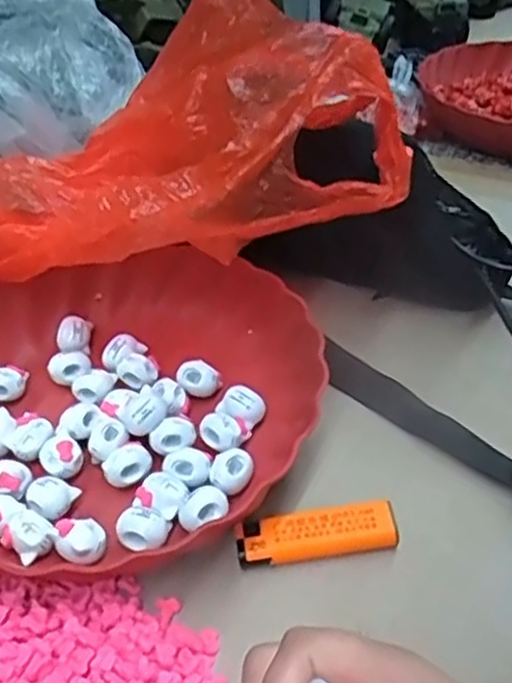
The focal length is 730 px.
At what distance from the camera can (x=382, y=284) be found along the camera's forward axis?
1.746ft

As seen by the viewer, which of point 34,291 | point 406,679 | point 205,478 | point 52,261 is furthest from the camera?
point 34,291

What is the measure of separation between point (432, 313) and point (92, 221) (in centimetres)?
24.5

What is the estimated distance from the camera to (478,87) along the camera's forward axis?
0.809 m

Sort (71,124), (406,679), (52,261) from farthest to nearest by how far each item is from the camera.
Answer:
(71,124) > (52,261) > (406,679)

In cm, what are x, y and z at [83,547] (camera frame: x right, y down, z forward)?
(-8.5, 10.2, 36.0)

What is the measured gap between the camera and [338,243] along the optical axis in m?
0.530

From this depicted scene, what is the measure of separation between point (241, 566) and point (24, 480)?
0.131 meters

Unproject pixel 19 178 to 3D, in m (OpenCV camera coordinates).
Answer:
(-0.153, -0.106, 0.476)

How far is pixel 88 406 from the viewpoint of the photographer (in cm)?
43.4

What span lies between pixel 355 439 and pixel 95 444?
0.152 m

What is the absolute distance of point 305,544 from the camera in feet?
1.180

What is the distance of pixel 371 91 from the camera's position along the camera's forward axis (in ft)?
1.317

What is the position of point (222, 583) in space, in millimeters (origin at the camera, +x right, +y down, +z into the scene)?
(-16, 119, 357)

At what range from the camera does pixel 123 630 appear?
1.074 feet

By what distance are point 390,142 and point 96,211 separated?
176 millimetres

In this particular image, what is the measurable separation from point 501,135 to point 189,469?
0.475 m

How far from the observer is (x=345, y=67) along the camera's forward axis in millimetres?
397

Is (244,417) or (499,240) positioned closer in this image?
(244,417)

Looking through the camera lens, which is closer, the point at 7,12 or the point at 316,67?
the point at 316,67

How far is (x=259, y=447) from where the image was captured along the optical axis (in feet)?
1.379

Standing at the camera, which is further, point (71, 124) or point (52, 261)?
point (71, 124)

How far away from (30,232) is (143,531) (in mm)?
200
